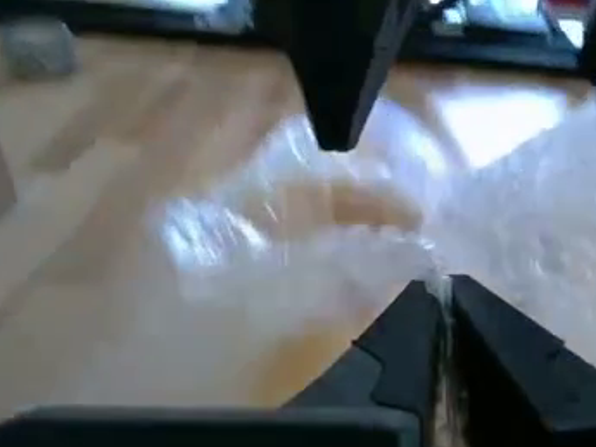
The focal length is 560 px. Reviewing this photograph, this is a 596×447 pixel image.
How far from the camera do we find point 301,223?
0.382 meters

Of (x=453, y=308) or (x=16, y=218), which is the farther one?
(x=16, y=218)

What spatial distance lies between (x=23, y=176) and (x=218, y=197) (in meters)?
0.142

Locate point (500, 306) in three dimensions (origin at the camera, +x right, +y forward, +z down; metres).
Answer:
(0.032, 0.085, 0.013)

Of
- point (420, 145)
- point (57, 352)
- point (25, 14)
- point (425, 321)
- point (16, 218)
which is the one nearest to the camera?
point (425, 321)

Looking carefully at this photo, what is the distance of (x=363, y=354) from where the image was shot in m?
0.072

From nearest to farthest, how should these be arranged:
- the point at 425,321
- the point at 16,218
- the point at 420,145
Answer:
the point at 425,321
the point at 16,218
the point at 420,145

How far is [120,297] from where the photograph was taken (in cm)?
33.1

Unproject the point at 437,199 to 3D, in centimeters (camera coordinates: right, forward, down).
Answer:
(10.3, 39.9, -1.8)

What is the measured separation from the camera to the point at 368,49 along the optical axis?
0.547 ft

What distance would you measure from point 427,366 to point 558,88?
59.3cm

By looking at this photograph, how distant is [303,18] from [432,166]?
0.952 feet

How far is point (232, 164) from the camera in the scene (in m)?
0.446

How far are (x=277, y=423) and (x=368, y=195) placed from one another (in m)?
0.376

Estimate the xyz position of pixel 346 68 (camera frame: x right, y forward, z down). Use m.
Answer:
(0.015, 0.172, -0.048)

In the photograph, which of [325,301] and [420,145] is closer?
[325,301]

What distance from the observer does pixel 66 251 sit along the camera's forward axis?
0.365 metres

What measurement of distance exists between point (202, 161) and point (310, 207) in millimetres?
104

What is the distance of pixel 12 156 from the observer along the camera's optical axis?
0.458m

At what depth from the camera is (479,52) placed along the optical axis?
0.622 metres

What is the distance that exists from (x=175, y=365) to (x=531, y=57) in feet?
1.719

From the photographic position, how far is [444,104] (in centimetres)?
53.5

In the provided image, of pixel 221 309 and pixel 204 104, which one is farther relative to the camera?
pixel 204 104
